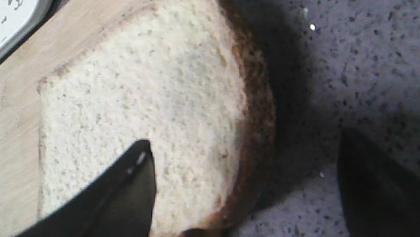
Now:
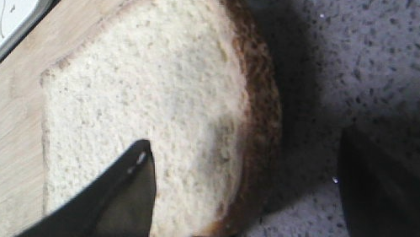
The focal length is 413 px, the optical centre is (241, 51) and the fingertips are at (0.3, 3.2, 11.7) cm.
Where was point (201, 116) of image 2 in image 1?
[200, 117]
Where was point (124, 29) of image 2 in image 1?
[125, 38]
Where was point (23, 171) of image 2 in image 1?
[14, 178]
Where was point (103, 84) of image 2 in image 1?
[104, 90]
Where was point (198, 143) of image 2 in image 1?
[197, 142]
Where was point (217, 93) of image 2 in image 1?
[217, 95]
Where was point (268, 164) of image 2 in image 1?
[263, 159]
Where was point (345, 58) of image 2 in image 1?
[333, 65]
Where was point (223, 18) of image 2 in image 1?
[223, 27]
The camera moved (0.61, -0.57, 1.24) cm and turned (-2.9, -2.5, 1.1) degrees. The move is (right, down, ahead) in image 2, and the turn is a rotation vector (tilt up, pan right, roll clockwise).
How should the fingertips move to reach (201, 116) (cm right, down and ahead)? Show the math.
In image 1: (200, 117)
Lens distortion: small
Without the rotation = (200, 117) rotated by (2.9, 2.5, -1.1) degrees = (219, 96)
Disparity in y = 96 - 116 = -20 px
Pixels from centre = 96 - 51 = 45 px
Depth = (focal length * move down - pixels from centre * move ahead) / disparity = (413 * (-0.57) - 45 * 1.24) / (-20) = (-235.41 - 55.8) / (-20) = -291.21 / (-20) = 14.6 cm
Right of the camera = (x - centre x) * depth / focal length = (201 - 241) * 14.6 / 413 = -1.4 cm
Down from the camera = (y - centre y) * depth / focal length = (116 - 51) * 14.6 / 413 = 2.3 cm
From the fingertips = (right, down, depth) - fingertips = (-1.4, 2.3, 14.6) - (0.3, 3.2, 11.7) = (-1.7, -0.9, 2.9) cm
Would closing now pinch that exact spot? no
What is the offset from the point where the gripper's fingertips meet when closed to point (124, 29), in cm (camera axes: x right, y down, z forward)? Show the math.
In image 1: (125, 38)
Lens distortion: small, but the shift is too small to rely on once the turn is undone
Depth ~ 18.1 cm
Right of the camera = (x - centre x) * depth / focal length = (124 - 241) * 18.1 / 413 = -5.1 cm
Down from the camera = (y - centre y) * depth / focal length = (29 - 51) * 18.1 / 413 = -1.0 cm
From the fingertips = (right, down, depth) - fingertips = (-5.1, -1.0, 18.1) - (0.3, 3.2, 11.7) = (-5.4, -4.2, 6.4) cm
Would closing now pinch that exact spot? no
